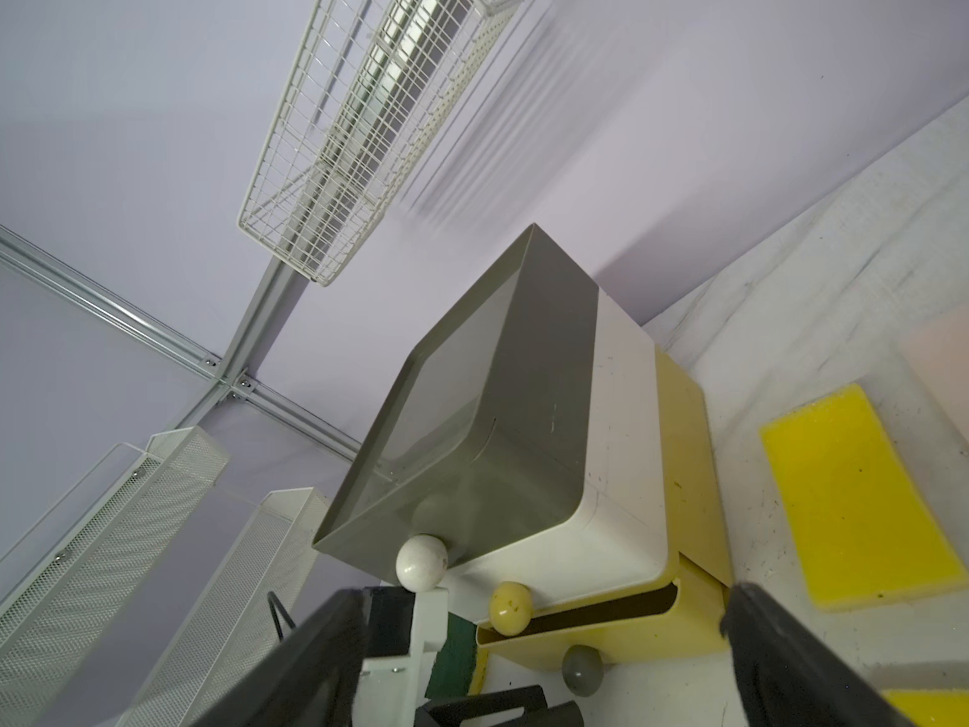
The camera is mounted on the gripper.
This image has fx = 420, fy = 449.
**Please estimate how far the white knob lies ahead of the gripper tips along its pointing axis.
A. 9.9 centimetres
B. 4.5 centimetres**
A

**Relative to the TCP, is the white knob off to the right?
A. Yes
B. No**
B

